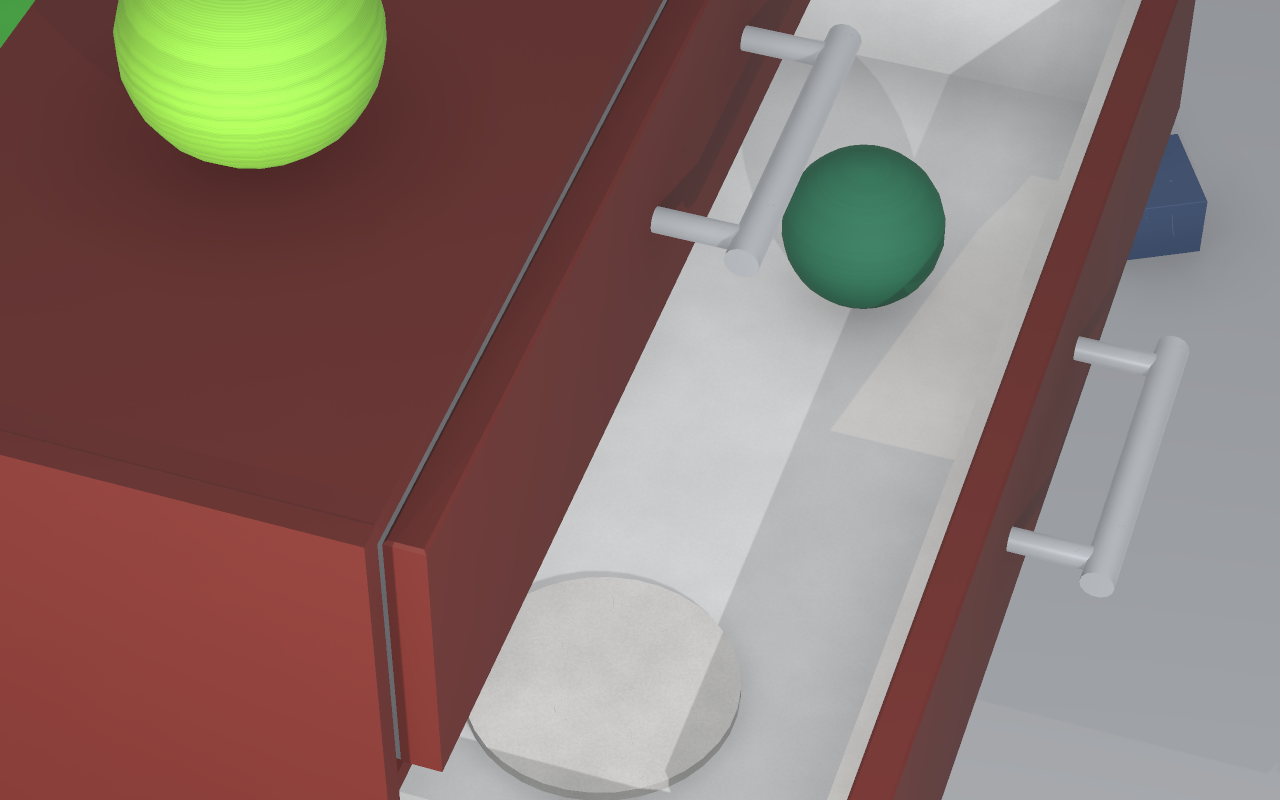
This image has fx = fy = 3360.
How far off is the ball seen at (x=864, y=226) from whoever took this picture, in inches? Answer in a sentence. Relative to the camera, the ball seen at (x=864, y=226) sits at a depth of 44.8 in.
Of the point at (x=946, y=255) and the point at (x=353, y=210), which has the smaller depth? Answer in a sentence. Of the point at (x=946, y=255) and the point at (x=353, y=210), nearest the camera position is the point at (x=353, y=210).
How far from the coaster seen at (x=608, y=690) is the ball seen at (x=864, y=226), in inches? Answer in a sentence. A straight line from the ball seen at (x=864, y=226) to the coaster seen at (x=608, y=690) would be 7.6 in long.
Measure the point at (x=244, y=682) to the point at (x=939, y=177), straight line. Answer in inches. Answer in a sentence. The vector from the point at (x=244, y=682) to the point at (x=939, y=177) has a length of 16.8 in.
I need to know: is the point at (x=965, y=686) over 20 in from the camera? yes
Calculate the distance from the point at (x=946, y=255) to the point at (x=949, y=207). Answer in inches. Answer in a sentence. From the point at (x=946, y=255) to the point at (x=949, y=207) it is 1.0 in.
